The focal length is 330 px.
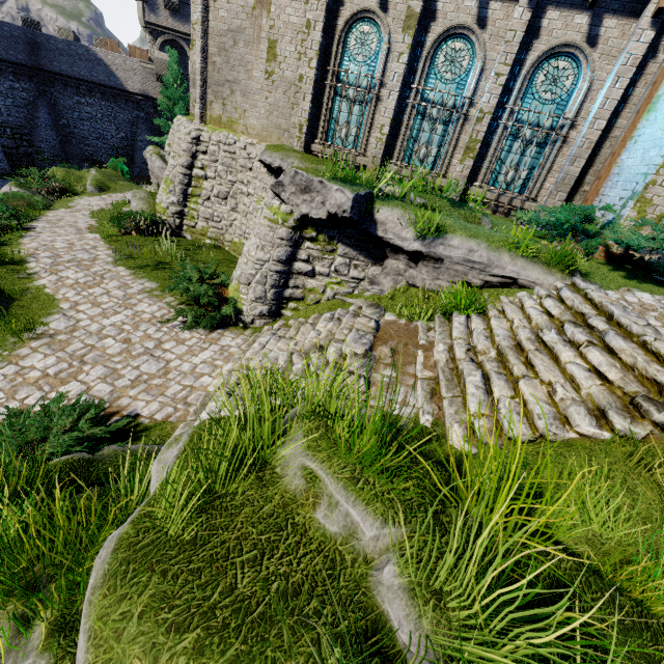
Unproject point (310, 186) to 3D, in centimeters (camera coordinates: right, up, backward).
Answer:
(-51, 347, -791)

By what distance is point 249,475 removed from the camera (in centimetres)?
243

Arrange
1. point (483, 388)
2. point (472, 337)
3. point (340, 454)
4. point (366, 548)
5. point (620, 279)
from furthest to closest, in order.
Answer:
point (620, 279) → point (472, 337) → point (483, 388) → point (340, 454) → point (366, 548)

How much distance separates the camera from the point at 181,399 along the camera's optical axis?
21.8 ft

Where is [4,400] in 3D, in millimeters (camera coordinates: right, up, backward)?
(-6054, -1276, -6141)

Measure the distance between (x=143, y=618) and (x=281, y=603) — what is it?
0.66m

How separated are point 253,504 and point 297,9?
1491 cm

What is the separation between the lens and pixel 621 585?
107 inches

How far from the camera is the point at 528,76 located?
9.79 metres

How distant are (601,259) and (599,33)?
628 cm

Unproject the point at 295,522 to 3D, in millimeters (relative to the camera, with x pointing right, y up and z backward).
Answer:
(-242, -1250, -2180)

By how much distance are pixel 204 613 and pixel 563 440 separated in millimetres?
4249

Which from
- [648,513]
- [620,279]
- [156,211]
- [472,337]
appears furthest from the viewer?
[156,211]

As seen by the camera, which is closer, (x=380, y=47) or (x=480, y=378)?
(x=480, y=378)

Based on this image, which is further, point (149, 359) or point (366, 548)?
point (149, 359)

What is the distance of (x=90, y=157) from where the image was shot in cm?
3316

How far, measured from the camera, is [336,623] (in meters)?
1.71

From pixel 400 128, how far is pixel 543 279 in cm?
751

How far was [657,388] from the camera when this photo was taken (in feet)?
13.8

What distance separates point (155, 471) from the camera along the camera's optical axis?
2.97m

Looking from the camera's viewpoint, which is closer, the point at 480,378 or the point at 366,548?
the point at 366,548

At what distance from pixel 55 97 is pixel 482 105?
38982 mm

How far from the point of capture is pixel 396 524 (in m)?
2.07
